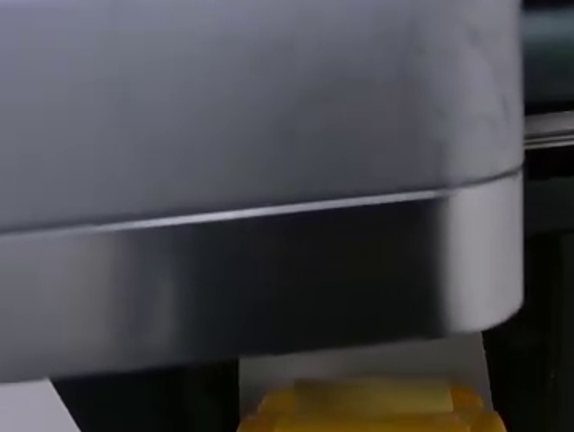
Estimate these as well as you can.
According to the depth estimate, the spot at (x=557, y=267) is 3.5 in from the camera.
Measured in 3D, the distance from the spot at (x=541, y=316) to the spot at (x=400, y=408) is 1.2 in.
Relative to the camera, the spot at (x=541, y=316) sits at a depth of 3.7 in.
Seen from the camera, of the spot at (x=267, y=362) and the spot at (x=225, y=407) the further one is the spot at (x=267, y=362).
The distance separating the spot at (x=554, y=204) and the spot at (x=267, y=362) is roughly 3.6 in.
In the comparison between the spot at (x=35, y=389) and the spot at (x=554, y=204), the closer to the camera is the spot at (x=554, y=204).
